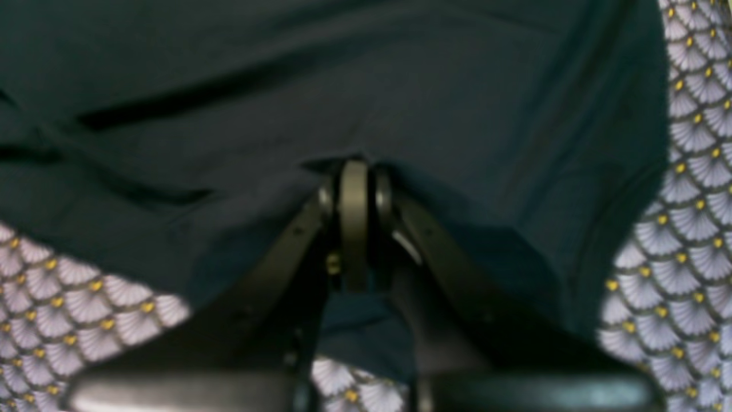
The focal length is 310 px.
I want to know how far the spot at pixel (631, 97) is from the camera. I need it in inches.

approx. 9.6 in

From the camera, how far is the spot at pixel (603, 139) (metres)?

approx. 0.240 m

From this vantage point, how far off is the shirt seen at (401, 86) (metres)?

approx. 0.248 m

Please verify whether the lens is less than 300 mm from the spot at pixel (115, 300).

yes

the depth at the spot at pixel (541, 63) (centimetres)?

approx. 24.3 cm

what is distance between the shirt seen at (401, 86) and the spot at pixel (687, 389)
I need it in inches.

approx. 11.3 in

